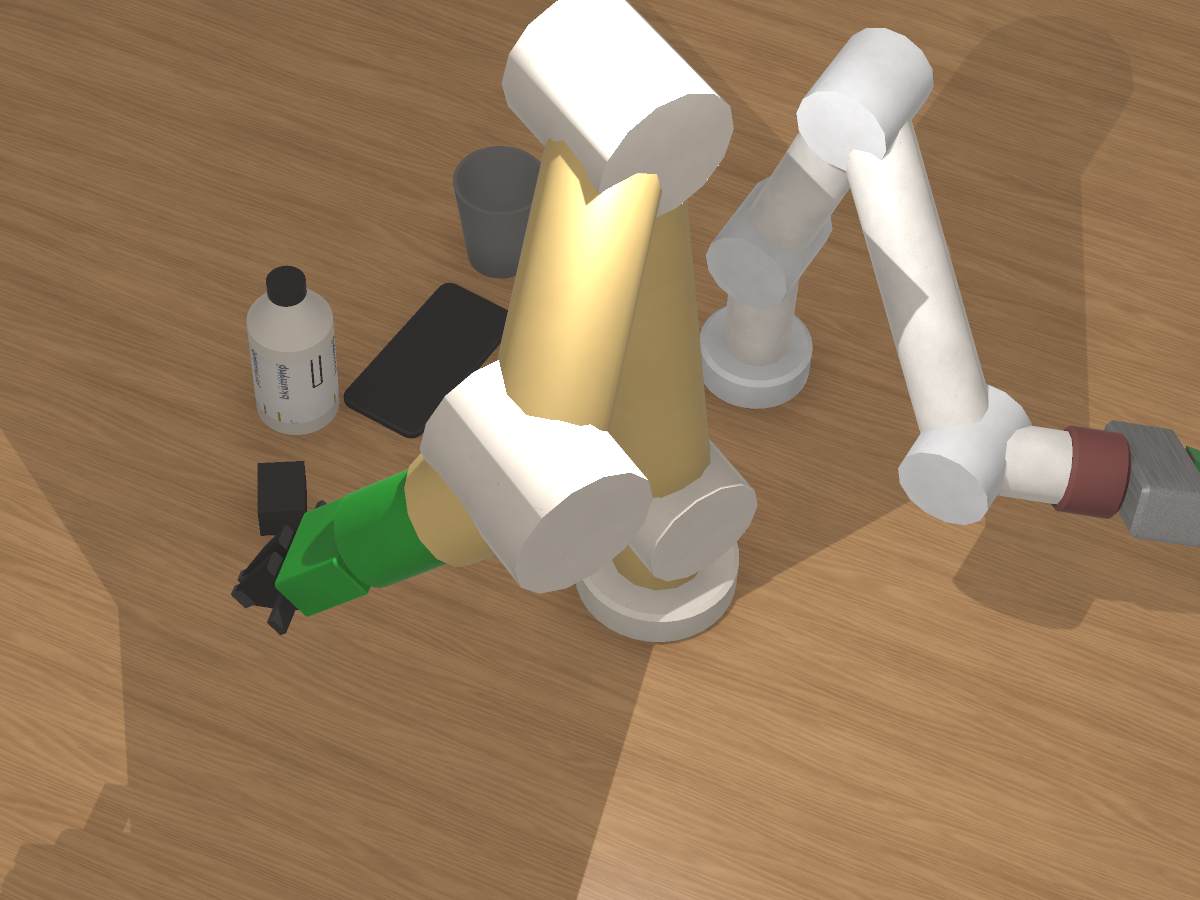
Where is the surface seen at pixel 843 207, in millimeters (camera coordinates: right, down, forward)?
(210, -210, 2110)

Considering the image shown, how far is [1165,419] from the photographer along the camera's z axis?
1.979 meters

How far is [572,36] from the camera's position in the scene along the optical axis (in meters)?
1.395

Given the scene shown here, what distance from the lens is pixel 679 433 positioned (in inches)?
65.31

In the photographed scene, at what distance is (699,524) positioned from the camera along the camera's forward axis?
173.5 cm

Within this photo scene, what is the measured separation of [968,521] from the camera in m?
1.731

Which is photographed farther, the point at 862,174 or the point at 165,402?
the point at 165,402

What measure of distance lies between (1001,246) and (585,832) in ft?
2.206

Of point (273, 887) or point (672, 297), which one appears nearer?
point (672, 297)

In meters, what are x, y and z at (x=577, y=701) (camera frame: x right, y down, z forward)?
(-0.017, 0.185, 1.796)

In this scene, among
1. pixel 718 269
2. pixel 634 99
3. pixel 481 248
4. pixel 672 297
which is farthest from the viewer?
pixel 481 248

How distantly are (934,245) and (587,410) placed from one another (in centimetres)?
41.8

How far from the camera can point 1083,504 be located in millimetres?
1729

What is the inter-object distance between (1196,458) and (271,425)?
28.10 inches

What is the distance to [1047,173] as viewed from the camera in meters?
2.144

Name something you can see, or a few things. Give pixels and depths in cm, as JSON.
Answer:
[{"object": "phone", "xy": [427, 359], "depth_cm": 197.9}, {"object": "cup", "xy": [495, 206], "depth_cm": 205.6}]

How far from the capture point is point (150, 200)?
2087 mm

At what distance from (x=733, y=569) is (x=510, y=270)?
0.362m
